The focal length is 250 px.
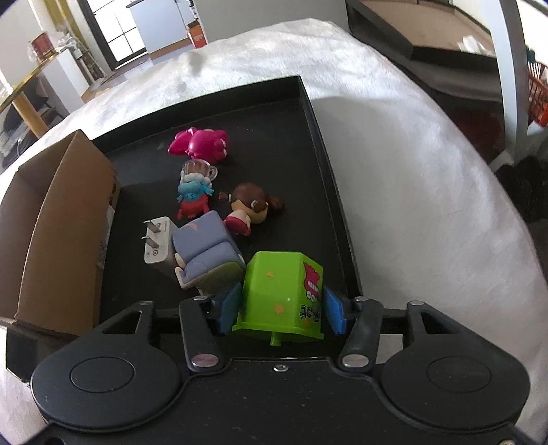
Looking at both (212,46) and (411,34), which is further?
(212,46)

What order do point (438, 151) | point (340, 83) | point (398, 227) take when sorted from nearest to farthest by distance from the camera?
1. point (398, 227)
2. point (438, 151)
3. point (340, 83)

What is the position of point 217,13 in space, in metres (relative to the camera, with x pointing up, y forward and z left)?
(1.177, 1.023, 0.356)

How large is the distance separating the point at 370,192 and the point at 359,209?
0.020m

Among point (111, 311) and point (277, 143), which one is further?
point (277, 143)

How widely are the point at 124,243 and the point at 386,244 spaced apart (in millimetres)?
233

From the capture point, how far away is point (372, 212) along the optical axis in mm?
188

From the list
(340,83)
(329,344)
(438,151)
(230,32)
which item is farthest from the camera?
(230,32)

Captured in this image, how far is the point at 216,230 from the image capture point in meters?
0.161

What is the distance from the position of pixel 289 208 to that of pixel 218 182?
0.250 ft

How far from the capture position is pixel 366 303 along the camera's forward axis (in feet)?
0.296

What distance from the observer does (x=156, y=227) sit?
0.163 meters

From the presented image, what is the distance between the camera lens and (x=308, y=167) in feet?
0.734

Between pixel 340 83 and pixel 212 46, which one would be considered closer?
pixel 340 83

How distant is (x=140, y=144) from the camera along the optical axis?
295 mm

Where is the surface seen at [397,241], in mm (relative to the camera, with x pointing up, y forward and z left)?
(-12, 172, -85)

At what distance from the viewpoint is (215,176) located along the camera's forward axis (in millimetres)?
230

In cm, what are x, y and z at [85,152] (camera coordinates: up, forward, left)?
(6.7, 17.8, 18.2)

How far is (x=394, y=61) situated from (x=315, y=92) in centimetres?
23.7

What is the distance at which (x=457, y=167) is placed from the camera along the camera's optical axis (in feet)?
0.625

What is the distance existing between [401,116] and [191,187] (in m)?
0.226

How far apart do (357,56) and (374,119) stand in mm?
179

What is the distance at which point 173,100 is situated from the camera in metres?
0.371
